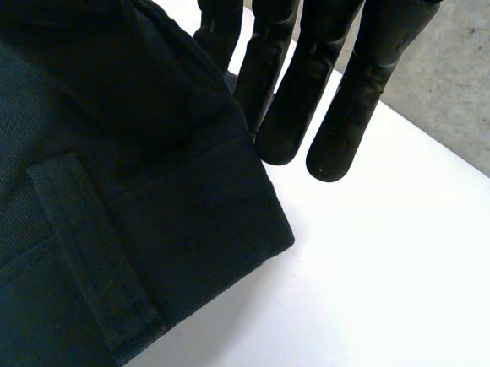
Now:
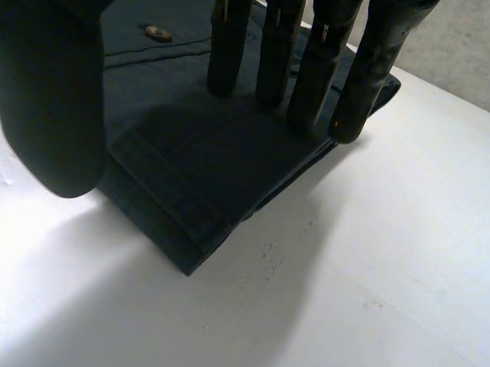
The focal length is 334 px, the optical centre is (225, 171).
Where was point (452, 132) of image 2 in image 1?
out of view
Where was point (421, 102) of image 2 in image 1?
out of view
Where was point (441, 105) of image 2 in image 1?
out of view
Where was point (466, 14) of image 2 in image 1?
out of view
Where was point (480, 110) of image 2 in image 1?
out of view
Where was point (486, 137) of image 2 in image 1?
out of view
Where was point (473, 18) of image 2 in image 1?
out of view
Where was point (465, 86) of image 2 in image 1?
out of view
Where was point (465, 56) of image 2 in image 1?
out of view
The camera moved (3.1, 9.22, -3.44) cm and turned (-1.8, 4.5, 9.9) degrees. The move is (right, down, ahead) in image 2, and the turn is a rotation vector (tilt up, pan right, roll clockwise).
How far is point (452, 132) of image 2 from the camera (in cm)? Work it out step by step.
In image 1: out of view, so can't triangulate
Depth ≈ 44.5 cm
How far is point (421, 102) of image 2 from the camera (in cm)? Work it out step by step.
In image 1: out of view, so can't triangulate
Depth ≈ 48.5 cm
